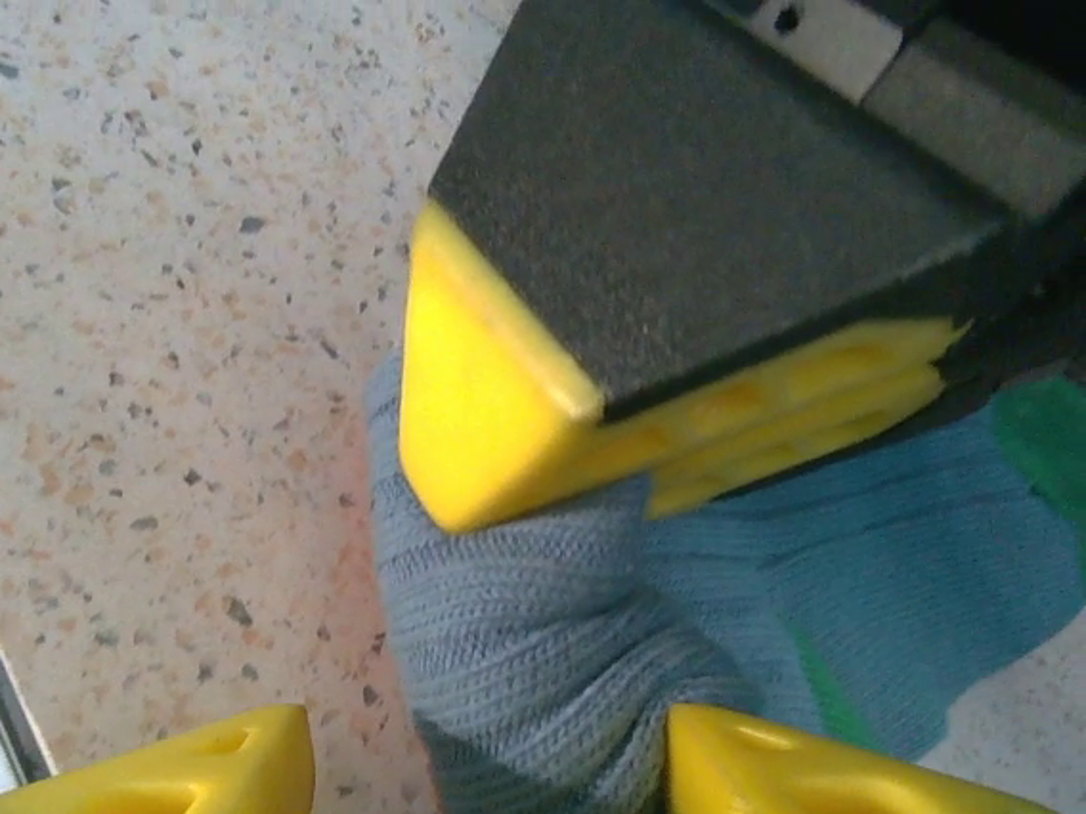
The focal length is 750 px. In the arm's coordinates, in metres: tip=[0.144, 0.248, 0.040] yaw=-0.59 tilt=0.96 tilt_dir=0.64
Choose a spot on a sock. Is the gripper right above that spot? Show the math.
Sock: at (534, 650)
Where the gripper would land: (488, 744)
Error right in the picture ≈ 0.002 m
Error up in the picture ≈ 0.011 m
Picture right, in the arm's axes = (cos(yaw), sin(yaw)) = (cos(-0.59), sin(-0.59)) = (0.831, -0.556)
Picture up, in the arm's axes = (-sin(yaw), cos(yaw)) = (0.556, 0.831)
Move = error right × picture right + error up × picture up = 0.002 × (0.831, -0.556) + 0.011 × (0.556, 0.831) = (0.008, 0.008) m
Goal = tip + move = (0.144, 0.248) + (0.008, 0.008) = (0.152, 0.256) m
Length of the move = √(0.008² + 0.008²) = 0.011 m
Lined up (within 0.02 m)? 0.011 < 0.02, so yes
